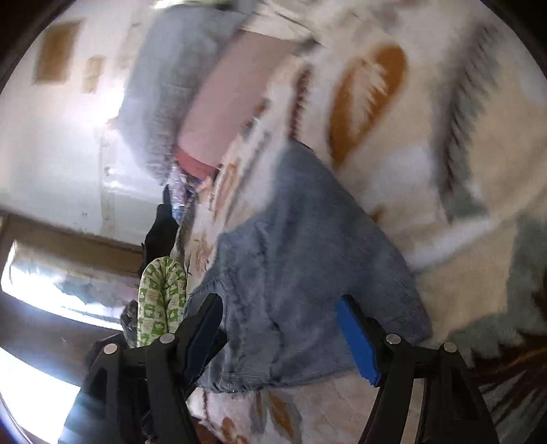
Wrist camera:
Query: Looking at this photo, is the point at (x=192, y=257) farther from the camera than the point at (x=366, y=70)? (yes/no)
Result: Yes
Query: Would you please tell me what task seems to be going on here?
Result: The gripper seems to be folding or picking up a dark piece of fabric on a bed.
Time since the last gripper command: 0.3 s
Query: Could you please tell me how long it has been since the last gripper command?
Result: It has been 0.3 s since the last gripper command.
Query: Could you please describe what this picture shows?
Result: A gripper's dark fingers are over a bed with a leaf-patterned sheet, where a dark bluish-grey piece of fabric lies, with pillows and a green patterned cloth farther back.
